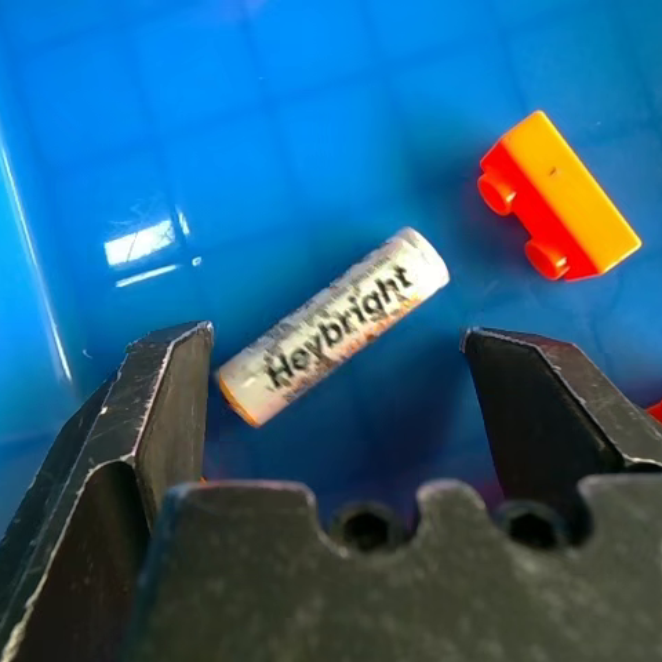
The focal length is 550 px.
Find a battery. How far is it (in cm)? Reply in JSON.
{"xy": [397, 276], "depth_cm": 9.8}
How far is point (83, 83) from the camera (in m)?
0.11
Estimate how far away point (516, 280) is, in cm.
11.1
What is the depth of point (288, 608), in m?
0.05
